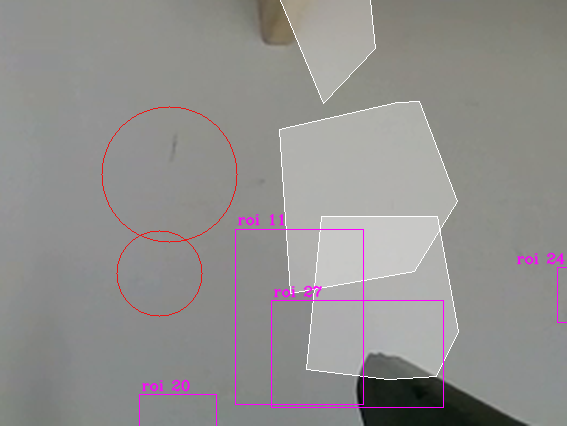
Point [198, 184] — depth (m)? Around 0.423 m
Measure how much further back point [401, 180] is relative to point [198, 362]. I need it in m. Around 0.073 m
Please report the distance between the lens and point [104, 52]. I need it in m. Around 0.444 m
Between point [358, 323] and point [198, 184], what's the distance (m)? Around 0.103 m
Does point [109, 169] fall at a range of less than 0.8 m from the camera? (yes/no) Yes
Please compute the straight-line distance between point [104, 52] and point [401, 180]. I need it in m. Around 0.168 m
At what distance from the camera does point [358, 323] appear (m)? Around 0.411 m
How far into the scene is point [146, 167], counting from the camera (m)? Around 0.419 m
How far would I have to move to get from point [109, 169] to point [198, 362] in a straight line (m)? Around 0.106 m
